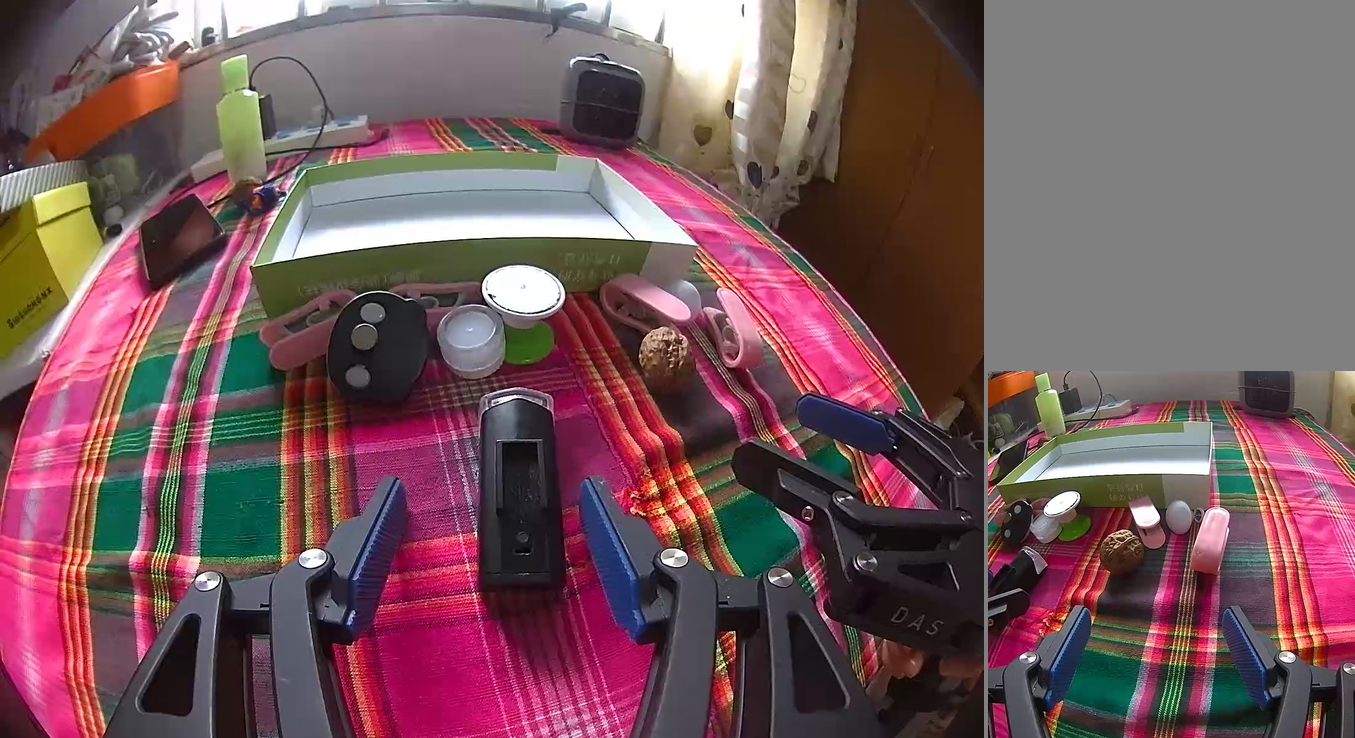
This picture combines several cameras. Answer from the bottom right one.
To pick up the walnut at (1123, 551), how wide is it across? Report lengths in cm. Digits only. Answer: 3.0
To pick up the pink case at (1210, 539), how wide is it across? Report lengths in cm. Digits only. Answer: 1.9
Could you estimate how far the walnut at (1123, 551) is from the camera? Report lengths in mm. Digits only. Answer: 151
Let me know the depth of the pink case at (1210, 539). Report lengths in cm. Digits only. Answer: 14.6
